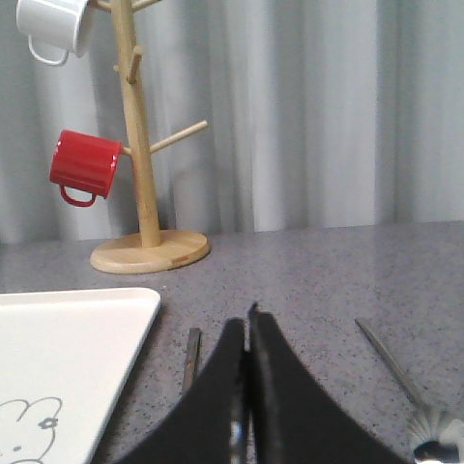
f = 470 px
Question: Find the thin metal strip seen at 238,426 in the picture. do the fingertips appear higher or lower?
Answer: Higher

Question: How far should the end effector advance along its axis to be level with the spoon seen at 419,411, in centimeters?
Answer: Around 12.6 cm

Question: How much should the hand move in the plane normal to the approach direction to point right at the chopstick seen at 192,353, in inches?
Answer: Left 1.7 in, down 6.0 in

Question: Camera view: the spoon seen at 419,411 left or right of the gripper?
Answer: Right

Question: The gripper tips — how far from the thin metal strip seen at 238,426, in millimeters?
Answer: Around 47 mm

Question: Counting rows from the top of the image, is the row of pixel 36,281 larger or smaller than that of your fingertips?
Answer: Smaller

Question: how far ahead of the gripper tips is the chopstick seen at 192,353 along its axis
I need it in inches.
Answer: Around 8.3 in

